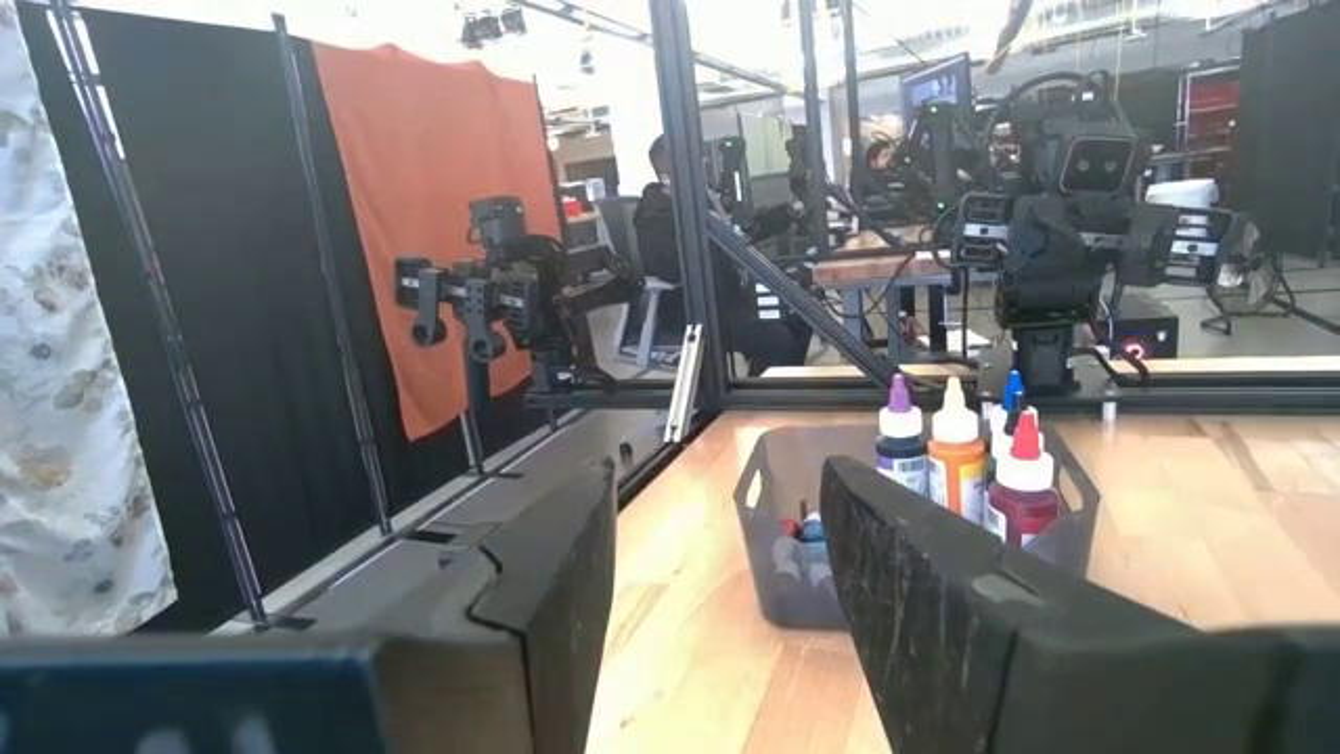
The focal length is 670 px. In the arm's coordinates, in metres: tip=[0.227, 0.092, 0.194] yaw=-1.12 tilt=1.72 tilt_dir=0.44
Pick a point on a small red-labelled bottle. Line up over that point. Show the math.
Small red-labelled bottle: pixel (1020, 495)
Spot straight below the gripper: below the image
Gap right in the image ≈ 0.158 m
Gap up in the image ≈ 0.223 m
Image right, in the arm's axes = (cos(yaw), sin(yaw)) = (cos(-1.12), sin(-1.12)) = (0.436, -0.900)
Image up, in the arm's axes = (-sin(yaw), cos(yaw)) = (0.900, 0.436)
Move = gap right × image right + gap up × image up = 0.158 × (0.436, -0.900) + 0.223 × (0.900, 0.436) = (0.270, -0.045) m
Target = tip + move = (0.227, 0.092) + (0.270, -0.045) = (0.497, 0.047) m
Distance to move = √(0.270² + (-0.045)²) = 0.274 m
Already lined up (within 0.02 m)? 0.274 ≥ 0.02, so no
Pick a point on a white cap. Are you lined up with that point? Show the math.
White cap: pixel (955, 426)
Spot straight below the gripper: below the image
Gap right in the image ≈ 0.156 m
Gap up in the image ≈ 0.299 m
Image right, in the arm's axes = (cos(yaw), sin(yaw)) = (cos(-1.12), sin(-1.12)) = (0.436, -0.900)
Image up, in the arm's axes = (-sin(yaw), cos(yaw)) = (0.900, 0.436)
Move = gap right × image right + gap up × image up = 0.156 × (0.436, -0.900) + 0.299 × (0.900, 0.436) = (0.337, -0.010) m
Target = tip + move = (0.227, 0.092) + (0.337, -0.010) = (0.564, 0.082) m
Distance to move = √(0.337² + (-0.010)²) = 0.337 m
Lined up (within 0.02 m)? 0.337 ≥ 0.02, so no
